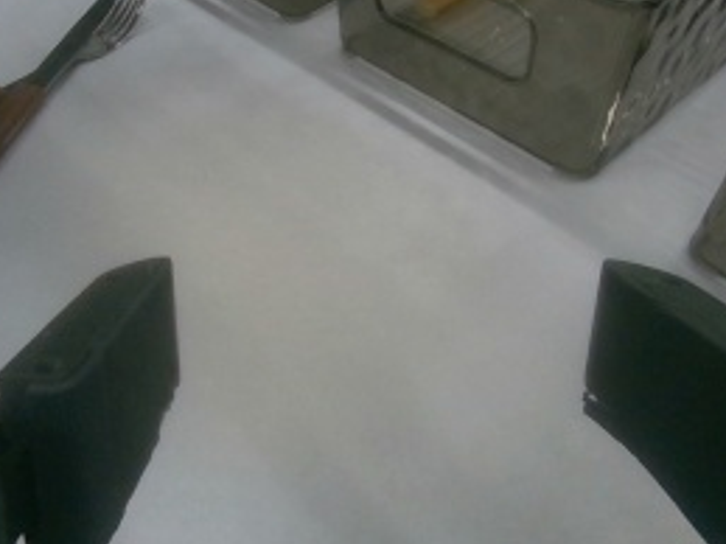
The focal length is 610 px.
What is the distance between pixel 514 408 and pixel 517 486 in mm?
24

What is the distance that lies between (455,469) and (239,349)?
8.1 centimetres

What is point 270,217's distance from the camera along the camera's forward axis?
0.246 meters

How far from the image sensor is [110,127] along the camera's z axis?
285 mm

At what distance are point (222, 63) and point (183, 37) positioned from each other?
0.038m

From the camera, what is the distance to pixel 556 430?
18.9 centimetres

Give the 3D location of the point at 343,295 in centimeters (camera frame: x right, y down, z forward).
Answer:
(-0.7, 0.8, 22.1)

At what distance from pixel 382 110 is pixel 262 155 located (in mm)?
61

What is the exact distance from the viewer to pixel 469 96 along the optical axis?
0.872 feet

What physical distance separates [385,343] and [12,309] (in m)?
0.140

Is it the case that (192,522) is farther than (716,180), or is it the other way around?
(716,180)

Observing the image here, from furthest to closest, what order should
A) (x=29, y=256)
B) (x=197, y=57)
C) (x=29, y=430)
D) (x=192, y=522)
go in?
1. (x=197, y=57)
2. (x=29, y=256)
3. (x=192, y=522)
4. (x=29, y=430)

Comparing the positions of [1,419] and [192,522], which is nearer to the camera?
[1,419]

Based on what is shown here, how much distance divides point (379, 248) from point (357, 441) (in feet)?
0.253

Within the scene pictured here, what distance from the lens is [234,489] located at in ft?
0.589

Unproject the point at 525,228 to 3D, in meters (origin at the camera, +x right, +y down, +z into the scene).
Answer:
(0.062, -0.017, 0.238)

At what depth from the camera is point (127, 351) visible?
2.99 inches

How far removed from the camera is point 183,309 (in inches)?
8.65

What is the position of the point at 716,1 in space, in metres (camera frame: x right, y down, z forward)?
(0.132, -0.102, 0.232)

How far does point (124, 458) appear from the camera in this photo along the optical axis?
76 millimetres

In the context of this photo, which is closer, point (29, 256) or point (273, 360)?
point (273, 360)

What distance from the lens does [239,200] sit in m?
0.252

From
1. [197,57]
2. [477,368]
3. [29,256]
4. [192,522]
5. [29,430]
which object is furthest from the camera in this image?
[197,57]
